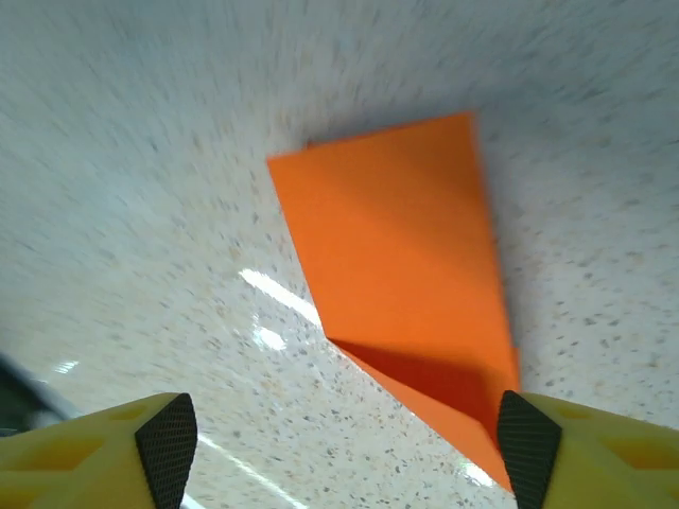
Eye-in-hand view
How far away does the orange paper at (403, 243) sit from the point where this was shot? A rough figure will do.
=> Roughly 0.17 m
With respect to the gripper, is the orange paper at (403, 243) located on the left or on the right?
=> Right
